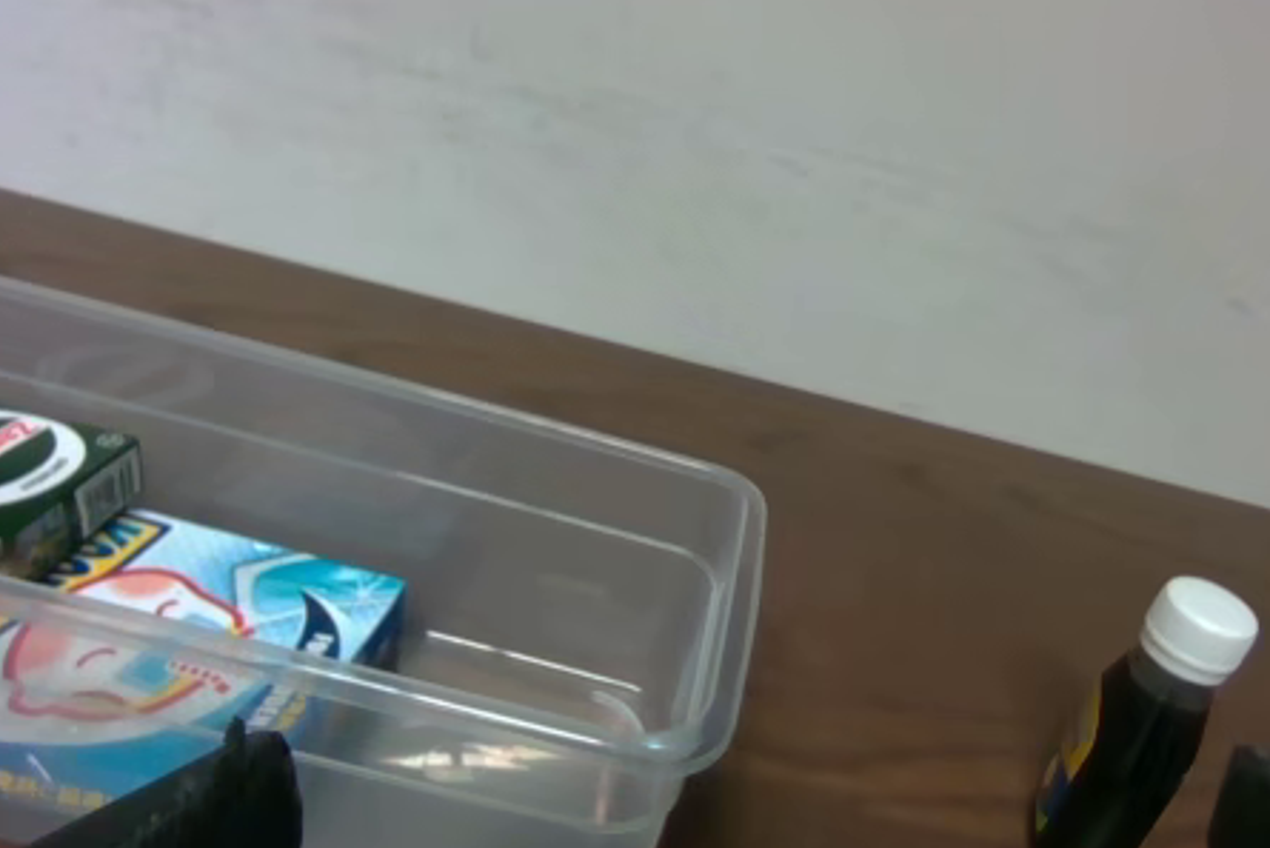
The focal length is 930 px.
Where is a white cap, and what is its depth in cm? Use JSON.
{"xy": [1202, 621], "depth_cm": 27.7}
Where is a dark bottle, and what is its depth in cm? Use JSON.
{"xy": [1125, 752], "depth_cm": 29.4}
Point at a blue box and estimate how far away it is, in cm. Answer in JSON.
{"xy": [4, 706], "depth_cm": 21.3}
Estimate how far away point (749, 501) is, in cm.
29.5
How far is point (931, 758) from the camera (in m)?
0.358
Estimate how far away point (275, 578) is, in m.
0.306
